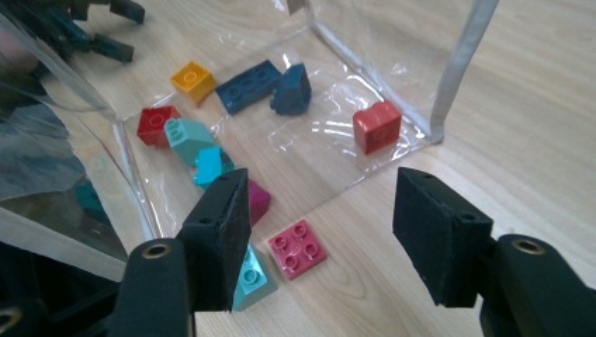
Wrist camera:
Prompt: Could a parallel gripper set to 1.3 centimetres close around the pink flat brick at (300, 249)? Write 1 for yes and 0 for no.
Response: 0

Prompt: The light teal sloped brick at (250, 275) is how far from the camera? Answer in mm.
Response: 192 millimetres

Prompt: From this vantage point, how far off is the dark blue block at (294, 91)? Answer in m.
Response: 0.258 metres

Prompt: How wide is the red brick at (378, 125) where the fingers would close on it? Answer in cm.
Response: 3.9 centimetres

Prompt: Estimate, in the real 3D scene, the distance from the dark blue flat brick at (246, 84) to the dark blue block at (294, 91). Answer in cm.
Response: 6.6 centimetres

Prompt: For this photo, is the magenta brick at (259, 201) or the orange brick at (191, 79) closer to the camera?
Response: the magenta brick

